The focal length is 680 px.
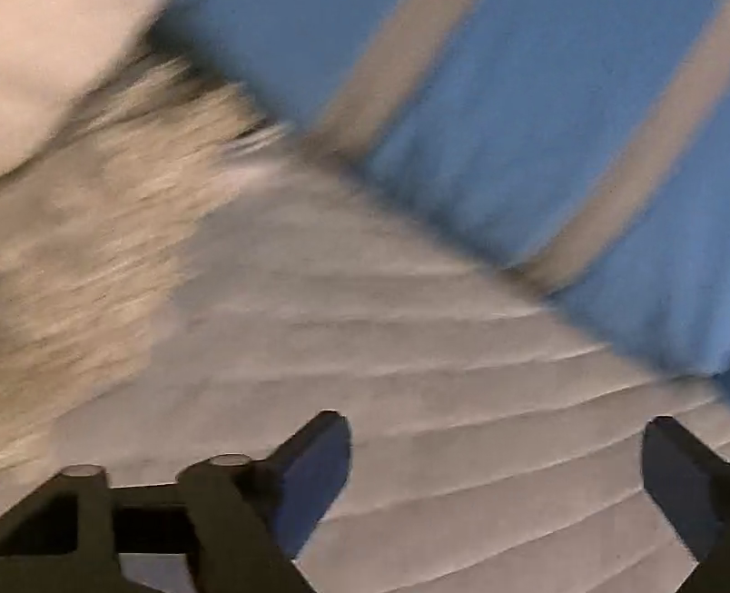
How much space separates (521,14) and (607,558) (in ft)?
1.241

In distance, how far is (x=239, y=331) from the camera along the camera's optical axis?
0.378 meters

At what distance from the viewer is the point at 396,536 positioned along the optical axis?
0.325 metres

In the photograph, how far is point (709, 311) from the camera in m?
0.527

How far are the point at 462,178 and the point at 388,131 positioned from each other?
0.221 feet

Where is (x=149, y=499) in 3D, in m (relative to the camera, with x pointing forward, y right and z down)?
(0.093, -0.032, 0.029)

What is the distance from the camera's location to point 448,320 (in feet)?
1.583

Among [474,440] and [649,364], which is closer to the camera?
[474,440]

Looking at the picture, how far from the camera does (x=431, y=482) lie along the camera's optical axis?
0.364 m

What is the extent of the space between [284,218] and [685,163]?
1.035 ft

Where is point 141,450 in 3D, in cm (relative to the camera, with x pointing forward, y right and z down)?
(29.2, -10.4, 6.9)

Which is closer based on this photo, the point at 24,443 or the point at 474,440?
the point at 24,443

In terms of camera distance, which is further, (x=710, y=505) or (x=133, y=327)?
(x=133, y=327)

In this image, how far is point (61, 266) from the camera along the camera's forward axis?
31.5cm

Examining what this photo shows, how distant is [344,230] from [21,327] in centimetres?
26.4

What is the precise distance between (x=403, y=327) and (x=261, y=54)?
22.0 centimetres

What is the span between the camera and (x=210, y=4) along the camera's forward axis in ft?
1.453

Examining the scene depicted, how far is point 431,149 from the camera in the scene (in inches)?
19.54

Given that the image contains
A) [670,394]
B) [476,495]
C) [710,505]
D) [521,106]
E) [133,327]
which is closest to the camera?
[710,505]

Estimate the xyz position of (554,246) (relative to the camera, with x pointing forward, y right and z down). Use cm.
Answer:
(52.3, 15.0, -4.0)

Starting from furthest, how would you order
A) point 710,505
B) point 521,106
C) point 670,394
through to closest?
1. point 670,394
2. point 521,106
3. point 710,505

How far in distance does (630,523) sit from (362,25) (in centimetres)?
38.9

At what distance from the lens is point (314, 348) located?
40.0 cm
